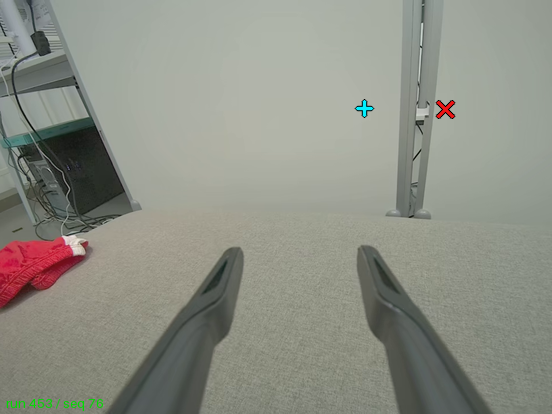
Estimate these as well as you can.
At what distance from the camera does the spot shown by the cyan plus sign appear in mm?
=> 653 mm
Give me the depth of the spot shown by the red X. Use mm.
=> 590 mm
